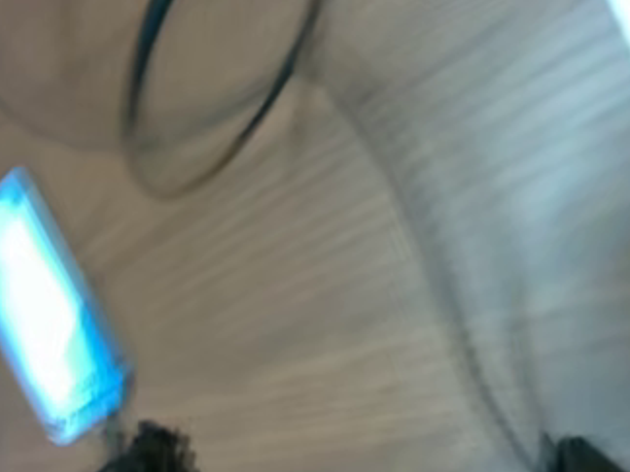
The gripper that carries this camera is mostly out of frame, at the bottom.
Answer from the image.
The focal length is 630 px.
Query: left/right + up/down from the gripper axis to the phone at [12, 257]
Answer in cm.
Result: Left: 24.7 centimetres, then down: 11.6 centimetres.
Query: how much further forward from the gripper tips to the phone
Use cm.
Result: 29.9 centimetres.
